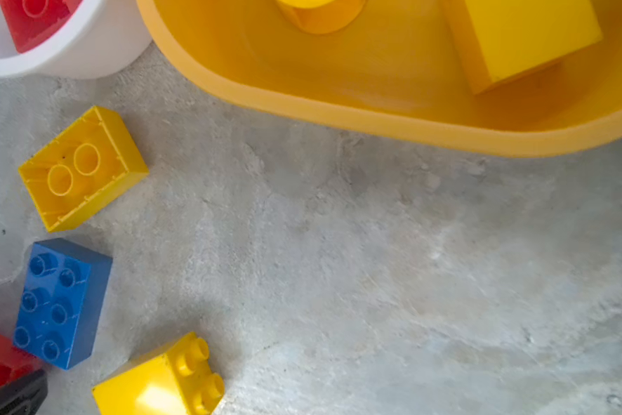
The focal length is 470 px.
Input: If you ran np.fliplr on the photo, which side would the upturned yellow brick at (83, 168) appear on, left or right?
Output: Right.
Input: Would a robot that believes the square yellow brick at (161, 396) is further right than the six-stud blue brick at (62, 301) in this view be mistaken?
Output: No.
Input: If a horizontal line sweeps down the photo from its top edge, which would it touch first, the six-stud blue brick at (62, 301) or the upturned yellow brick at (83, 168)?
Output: The upturned yellow brick.
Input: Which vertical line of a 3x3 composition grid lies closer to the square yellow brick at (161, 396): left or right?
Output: Left.
